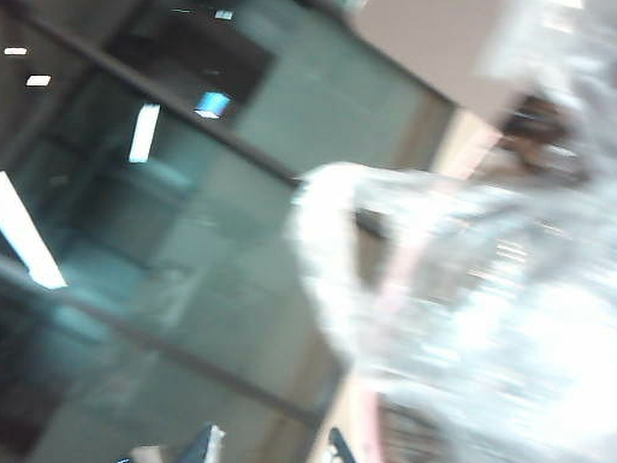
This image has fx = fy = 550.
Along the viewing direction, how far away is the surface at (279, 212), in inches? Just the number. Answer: 116.0
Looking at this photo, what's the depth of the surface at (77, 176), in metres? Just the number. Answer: 2.820
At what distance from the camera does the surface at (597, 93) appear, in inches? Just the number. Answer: 7.0
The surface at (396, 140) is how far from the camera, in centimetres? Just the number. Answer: 324.8
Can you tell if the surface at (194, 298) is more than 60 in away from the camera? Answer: Yep.
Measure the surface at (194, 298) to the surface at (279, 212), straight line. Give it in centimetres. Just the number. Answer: 64.0
